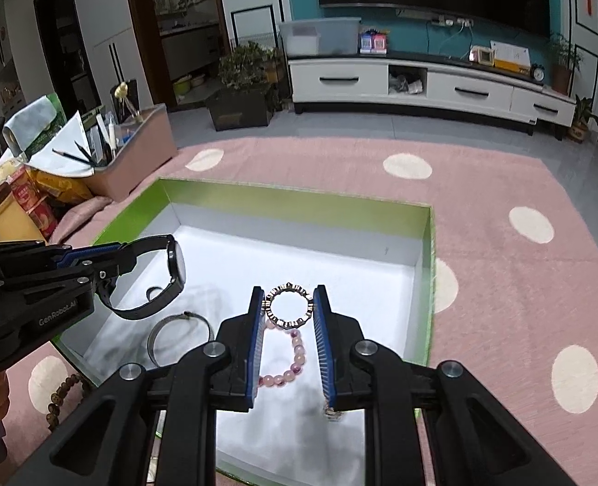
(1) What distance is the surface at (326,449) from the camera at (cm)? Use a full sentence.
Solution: The surface at (326,449) lies at roughly 15.1 centimeters from the camera.
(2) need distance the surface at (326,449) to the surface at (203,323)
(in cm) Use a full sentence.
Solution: The segment joining the surface at (326,449) and the surface at (203,323) has a length of 14.5 centimeters.
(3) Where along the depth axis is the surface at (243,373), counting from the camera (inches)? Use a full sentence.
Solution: The distance from the camera to the surface at (243,373) is 3.0 inches.
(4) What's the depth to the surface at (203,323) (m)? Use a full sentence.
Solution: The camera is separated from the surface at (203,323) by 0.231 meters.
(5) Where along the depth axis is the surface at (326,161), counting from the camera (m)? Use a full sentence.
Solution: From where the picture was taken, the surface at (326,161) is about 0.403 meters away.
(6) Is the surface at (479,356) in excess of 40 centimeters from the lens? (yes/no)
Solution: No.
